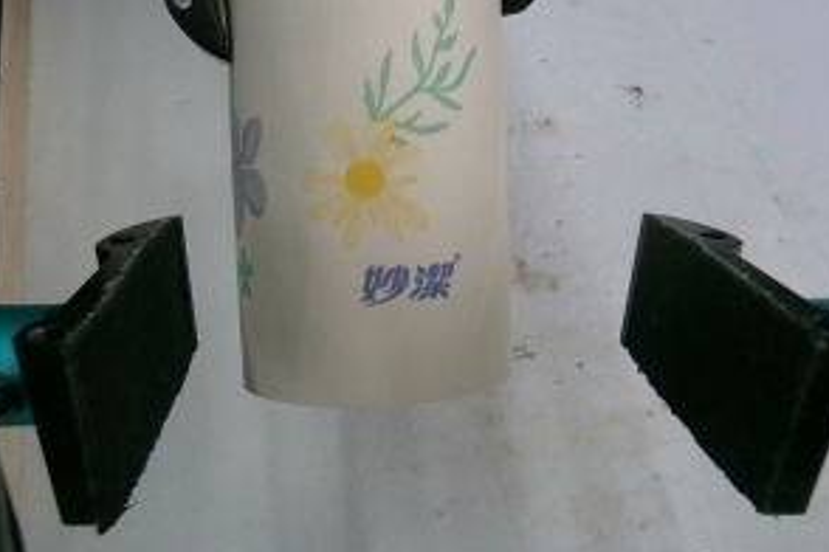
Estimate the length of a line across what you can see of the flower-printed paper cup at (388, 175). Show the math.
Actual span ≈ 4.3 cm
Endpoints: (232, 178), (503, 174)
Apparent span = √((503 - 232)² + (178 - 174)²) = 271 px
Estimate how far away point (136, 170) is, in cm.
23.4
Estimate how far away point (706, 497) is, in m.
0.194
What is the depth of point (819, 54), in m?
0.300
